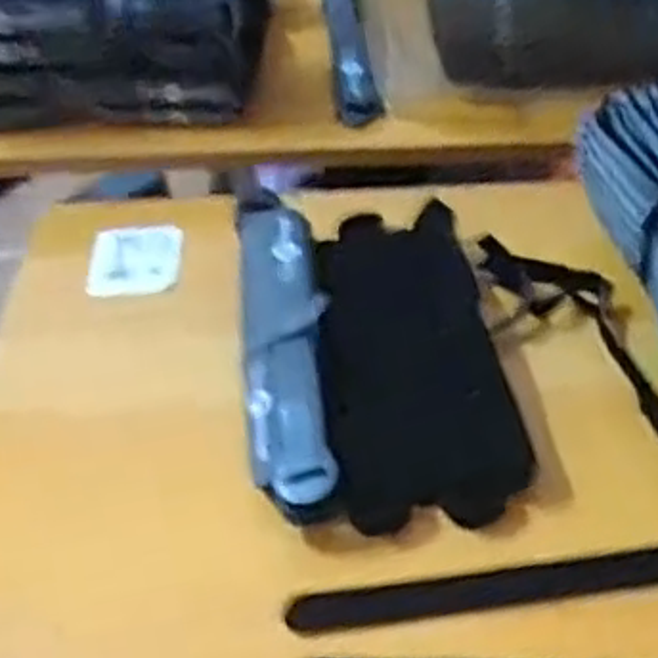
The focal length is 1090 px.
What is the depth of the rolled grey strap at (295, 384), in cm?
53.8
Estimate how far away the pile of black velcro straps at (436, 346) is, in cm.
54.7
